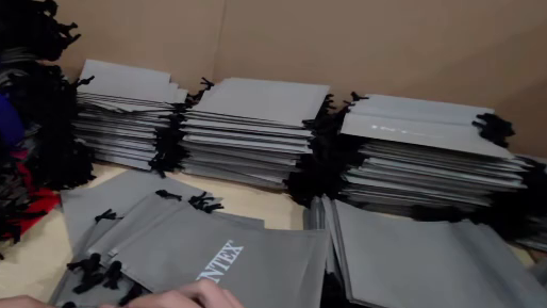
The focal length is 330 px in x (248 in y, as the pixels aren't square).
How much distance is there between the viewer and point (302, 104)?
54.8 centimetres

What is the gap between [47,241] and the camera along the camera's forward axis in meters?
0.333

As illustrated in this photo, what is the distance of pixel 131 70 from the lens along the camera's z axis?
25.07 inches

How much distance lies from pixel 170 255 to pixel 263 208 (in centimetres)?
19.9

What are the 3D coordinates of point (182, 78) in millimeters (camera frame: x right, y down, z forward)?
(-194, -214, 698)

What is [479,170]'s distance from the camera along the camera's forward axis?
1.559 ft

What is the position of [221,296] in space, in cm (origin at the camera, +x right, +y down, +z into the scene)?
(-3.9, 14.2, 24.3)

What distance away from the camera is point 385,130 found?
52.1 centimetres

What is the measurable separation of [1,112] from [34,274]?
0.226 m

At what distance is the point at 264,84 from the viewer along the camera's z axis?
609 millimetres

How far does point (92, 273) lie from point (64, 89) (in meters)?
0.298

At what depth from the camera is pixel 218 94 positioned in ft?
1.840

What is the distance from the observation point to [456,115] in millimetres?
599

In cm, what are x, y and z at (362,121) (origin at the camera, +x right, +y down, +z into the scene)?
(12.1, -6.3, 54.8)

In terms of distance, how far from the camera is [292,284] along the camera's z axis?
1.074ft

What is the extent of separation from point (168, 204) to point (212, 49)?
1.449 feet
